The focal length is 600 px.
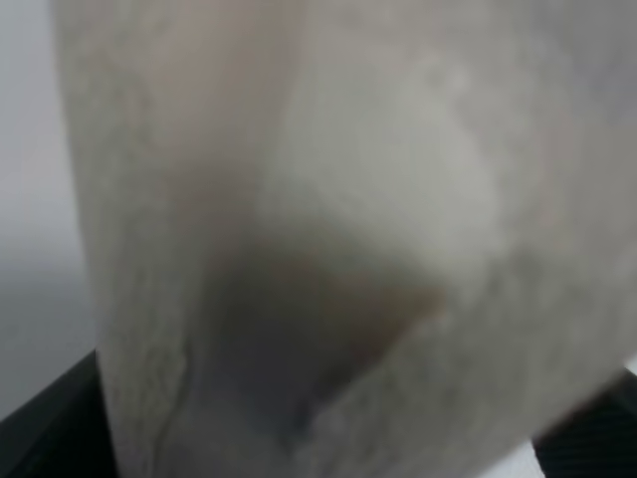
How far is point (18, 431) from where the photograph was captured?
0.272 feet

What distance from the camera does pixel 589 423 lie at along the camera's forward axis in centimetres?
9.9

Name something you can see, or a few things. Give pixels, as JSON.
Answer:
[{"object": "drink", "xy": [328, 220]}]

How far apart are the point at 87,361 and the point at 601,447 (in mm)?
85

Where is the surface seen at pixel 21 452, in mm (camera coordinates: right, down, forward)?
(-38, 27, 78)

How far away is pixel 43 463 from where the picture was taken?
78 millimetres

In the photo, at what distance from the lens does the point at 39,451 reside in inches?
3.08

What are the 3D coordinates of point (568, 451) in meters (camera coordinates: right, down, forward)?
(0.043, 0.037, 0.106)

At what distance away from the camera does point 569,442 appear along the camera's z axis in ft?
0.346

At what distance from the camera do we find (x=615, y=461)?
0.092m

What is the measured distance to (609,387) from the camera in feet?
0.331

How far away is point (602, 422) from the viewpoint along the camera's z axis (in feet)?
0.313
